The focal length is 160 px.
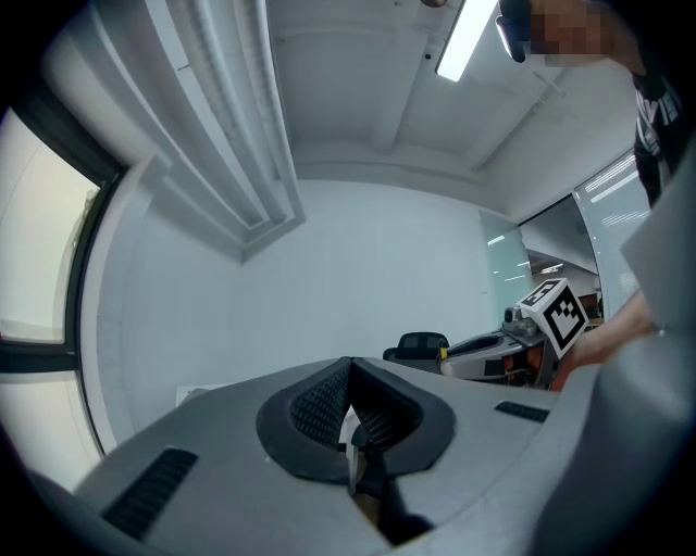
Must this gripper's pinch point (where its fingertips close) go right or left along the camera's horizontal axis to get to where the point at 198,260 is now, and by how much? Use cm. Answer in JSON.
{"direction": "left", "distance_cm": 91.4}

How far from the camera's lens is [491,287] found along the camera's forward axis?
4.635 feet

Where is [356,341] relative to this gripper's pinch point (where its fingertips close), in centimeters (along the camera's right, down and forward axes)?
(4.6, 44.1, 110.0)

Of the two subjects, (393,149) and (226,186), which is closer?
(226,186)

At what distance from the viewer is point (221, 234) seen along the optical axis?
98.2cm

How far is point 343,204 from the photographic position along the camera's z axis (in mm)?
1479

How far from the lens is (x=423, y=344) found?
95.4 cm

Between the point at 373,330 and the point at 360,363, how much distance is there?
1209 mm

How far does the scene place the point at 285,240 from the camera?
1.357 m

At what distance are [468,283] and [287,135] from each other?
2597mm

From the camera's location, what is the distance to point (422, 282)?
135.7 cm

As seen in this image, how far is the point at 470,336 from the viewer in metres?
1.278

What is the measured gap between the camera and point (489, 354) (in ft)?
0.470

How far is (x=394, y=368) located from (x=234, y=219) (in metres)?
1.499

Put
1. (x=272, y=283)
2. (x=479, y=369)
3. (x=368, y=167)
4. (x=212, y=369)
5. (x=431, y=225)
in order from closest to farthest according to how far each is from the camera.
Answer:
(x=479, y=369) → (x=212, y=369) → (x=272, y=283) → (x=431, y=225) → (x=368, y=167)

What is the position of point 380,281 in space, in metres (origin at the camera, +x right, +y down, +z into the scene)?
(0.254, 0.036, 1.330)

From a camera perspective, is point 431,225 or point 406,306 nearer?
point 406,306

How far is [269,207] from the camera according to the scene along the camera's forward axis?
1.185 meters

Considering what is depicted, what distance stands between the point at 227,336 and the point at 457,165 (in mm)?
3496

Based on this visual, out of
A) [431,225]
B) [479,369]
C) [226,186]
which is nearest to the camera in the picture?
[479,369]

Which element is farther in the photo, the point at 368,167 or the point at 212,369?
the point at 368,167

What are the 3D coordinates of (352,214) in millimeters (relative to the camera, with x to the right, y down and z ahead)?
(35, -585, 1460)

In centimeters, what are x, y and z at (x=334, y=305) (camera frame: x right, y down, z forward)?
(-11.5, 22.2, 126.1)

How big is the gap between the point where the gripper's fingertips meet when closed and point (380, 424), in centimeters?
4.9

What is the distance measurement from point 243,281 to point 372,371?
1.478m

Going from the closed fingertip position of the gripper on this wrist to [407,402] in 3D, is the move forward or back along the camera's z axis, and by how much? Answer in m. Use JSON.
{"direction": "back", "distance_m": 0.054}

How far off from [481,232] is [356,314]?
1.699 meters
